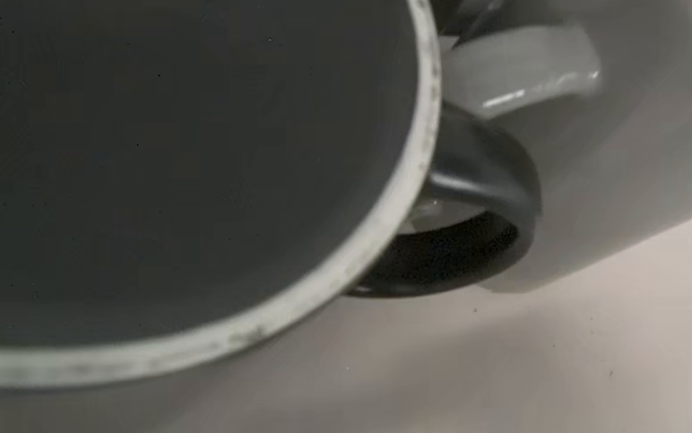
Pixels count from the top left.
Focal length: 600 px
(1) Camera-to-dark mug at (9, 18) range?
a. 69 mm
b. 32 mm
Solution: a
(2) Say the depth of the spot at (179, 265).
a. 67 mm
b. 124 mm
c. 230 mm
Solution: a
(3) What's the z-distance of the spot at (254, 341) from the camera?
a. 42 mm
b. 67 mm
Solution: b
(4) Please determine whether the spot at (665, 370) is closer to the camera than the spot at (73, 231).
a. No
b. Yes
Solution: a
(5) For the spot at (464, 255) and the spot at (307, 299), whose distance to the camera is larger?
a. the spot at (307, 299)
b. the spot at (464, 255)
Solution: b
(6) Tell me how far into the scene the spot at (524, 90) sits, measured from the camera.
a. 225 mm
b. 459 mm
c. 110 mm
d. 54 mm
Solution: c
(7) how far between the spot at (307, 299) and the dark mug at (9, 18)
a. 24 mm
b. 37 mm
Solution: b
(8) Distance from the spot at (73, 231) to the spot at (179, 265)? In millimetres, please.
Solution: 9 mm
